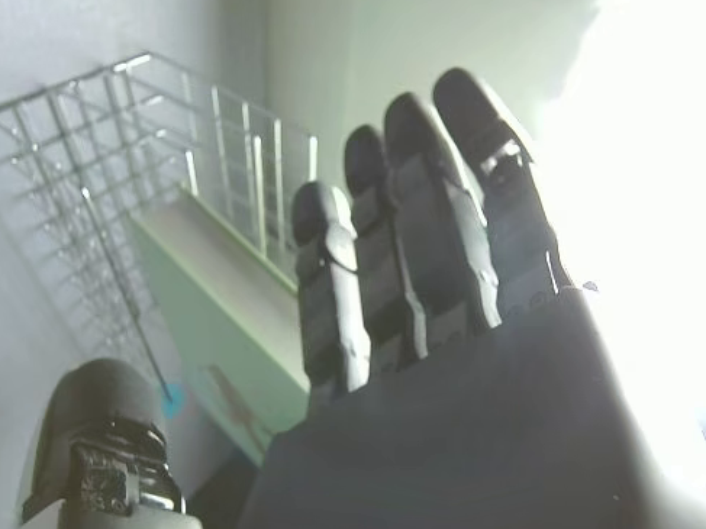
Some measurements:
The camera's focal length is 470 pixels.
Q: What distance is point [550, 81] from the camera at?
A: Estimated at 34.5 centimetres.
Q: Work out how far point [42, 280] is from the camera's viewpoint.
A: 34.8 centimetres or so.
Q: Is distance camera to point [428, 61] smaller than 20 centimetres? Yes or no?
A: No
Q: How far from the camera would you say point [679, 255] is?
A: The camera is 39.1 centimetres from point [679, 255].
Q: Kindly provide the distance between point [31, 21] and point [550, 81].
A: That's roughly 32.8 centimetres.
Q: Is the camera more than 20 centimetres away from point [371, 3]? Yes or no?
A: Yes
